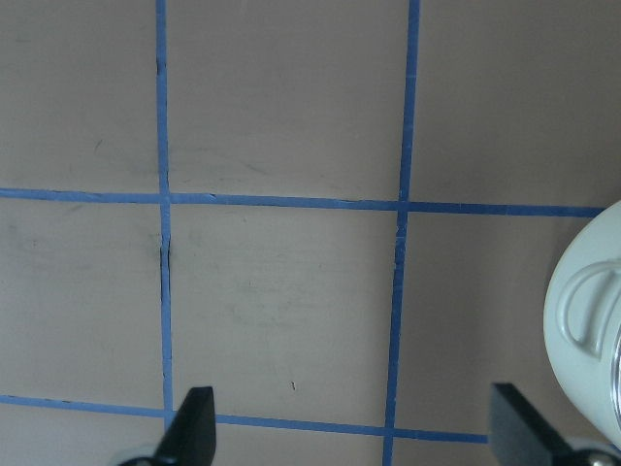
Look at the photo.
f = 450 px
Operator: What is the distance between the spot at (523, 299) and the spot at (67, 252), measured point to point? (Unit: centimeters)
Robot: It's about 47cm.
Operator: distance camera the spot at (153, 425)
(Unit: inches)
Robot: Depth: 20in.
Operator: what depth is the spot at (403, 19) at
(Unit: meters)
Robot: The camera is 0.41m from the spot at (403, 19).
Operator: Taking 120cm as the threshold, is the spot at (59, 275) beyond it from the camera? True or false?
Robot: False.
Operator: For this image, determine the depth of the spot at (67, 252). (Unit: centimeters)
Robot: It's 48cm away.
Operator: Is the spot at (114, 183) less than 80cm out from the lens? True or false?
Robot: True.
